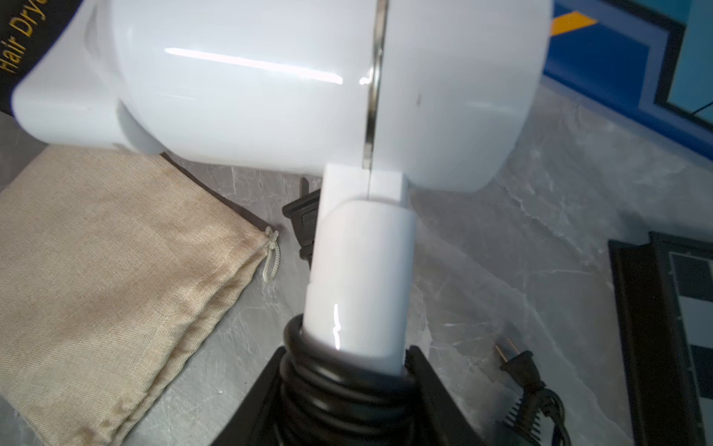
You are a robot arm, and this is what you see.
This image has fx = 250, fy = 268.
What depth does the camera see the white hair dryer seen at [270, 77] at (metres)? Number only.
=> 0.062
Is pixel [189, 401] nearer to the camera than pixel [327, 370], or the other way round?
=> pixel [327, 370]
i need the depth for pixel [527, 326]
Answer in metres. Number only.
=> 0.235
